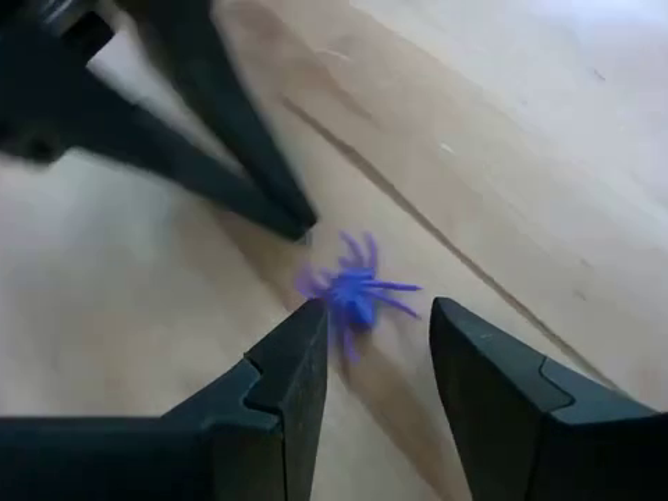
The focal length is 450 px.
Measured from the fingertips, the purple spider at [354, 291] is 0.02 metres away.
